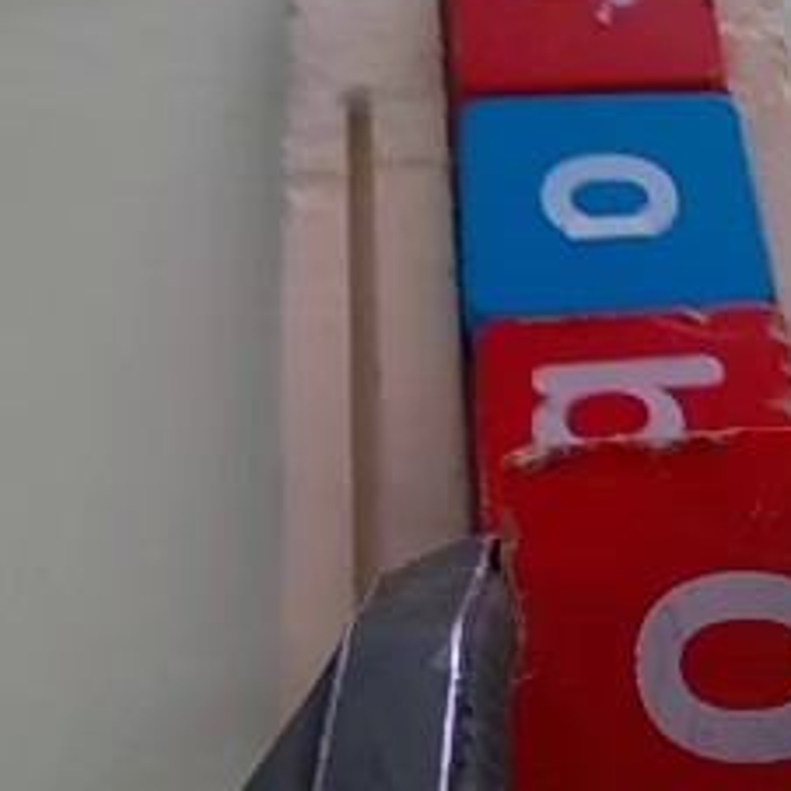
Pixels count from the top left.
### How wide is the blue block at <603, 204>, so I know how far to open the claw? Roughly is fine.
It's about 3 cm across.

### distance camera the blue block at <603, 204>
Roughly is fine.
I'd estimate 15 cm.

